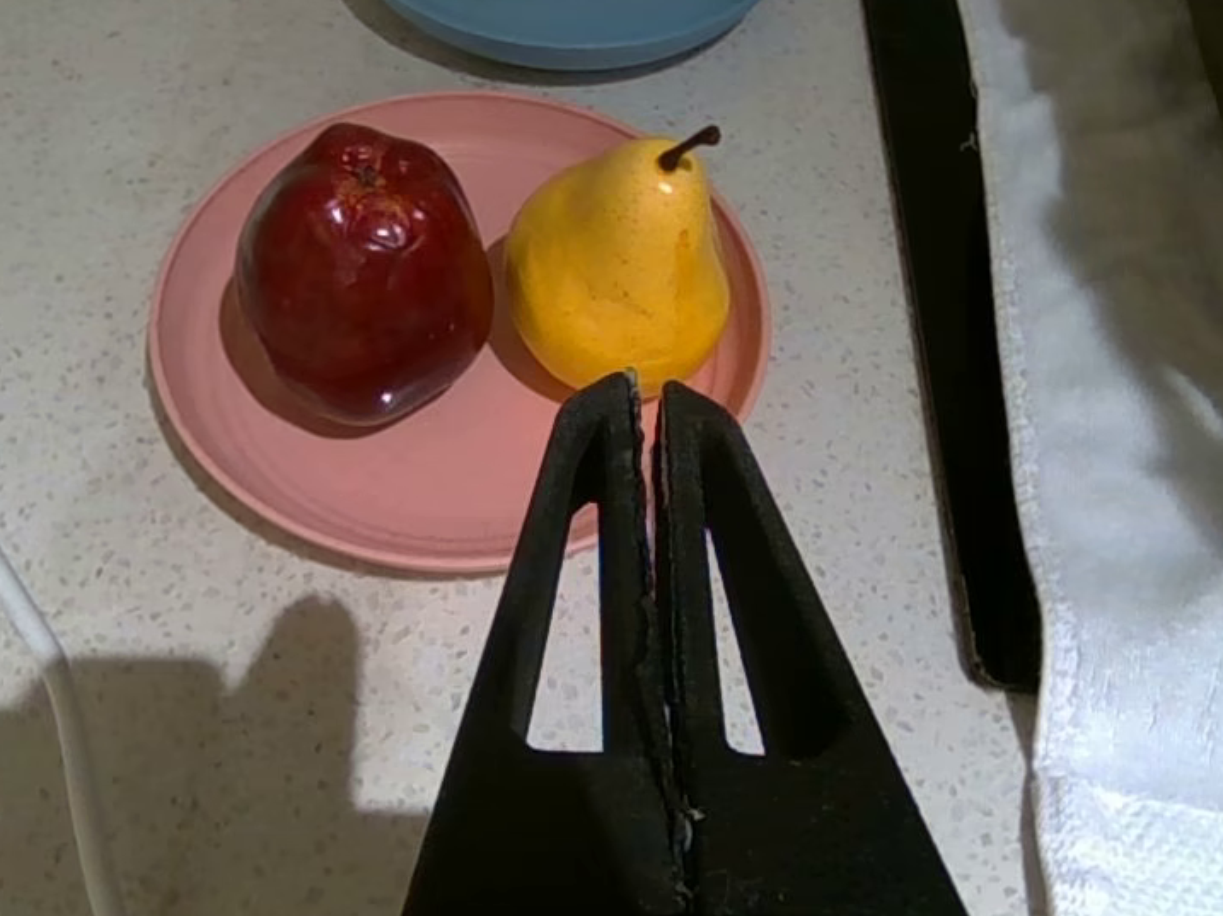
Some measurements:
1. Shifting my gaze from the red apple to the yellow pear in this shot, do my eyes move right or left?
Right.
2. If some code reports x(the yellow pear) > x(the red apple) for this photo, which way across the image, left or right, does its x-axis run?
Right.
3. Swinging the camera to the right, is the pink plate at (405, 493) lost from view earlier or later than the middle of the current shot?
Earlier.
